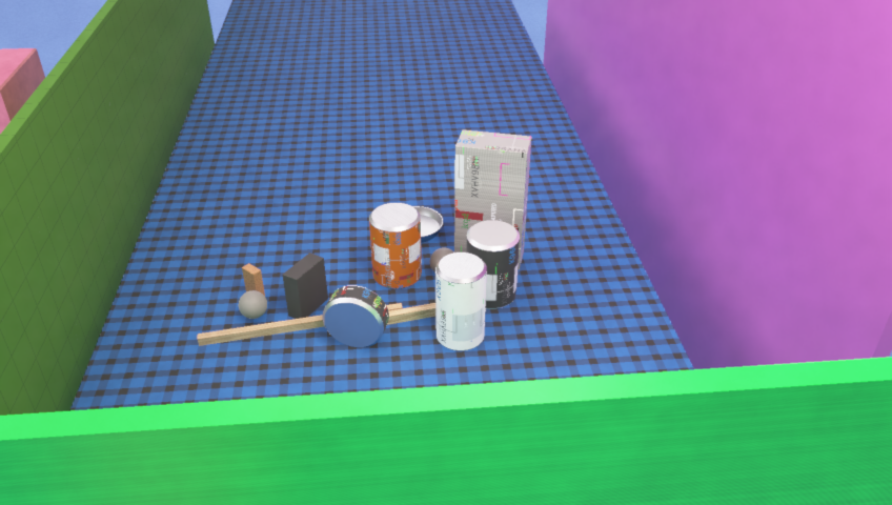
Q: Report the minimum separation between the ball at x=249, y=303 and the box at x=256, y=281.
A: Approx. 1.2 cm.
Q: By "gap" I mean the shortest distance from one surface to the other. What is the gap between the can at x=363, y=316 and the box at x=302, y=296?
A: Approx. 4.6 cm.
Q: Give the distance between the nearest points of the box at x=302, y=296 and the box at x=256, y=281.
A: Approx. 5.7 cm.
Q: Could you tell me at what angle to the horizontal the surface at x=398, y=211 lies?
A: Approx. 0°.
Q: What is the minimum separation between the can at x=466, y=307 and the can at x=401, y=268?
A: Approx. 9.8 cm.
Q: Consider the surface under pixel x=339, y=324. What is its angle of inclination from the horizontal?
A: Approx. 90°.
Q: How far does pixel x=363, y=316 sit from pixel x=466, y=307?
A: Approx. 13.5 cm.
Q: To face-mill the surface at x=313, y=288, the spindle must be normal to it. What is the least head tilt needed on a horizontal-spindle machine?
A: Approx. 0°.
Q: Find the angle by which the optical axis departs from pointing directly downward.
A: Approx. 55°.
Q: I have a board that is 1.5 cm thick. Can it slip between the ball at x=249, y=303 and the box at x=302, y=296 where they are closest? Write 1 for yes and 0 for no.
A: 1
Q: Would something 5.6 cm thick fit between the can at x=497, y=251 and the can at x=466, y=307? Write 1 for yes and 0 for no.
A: 0
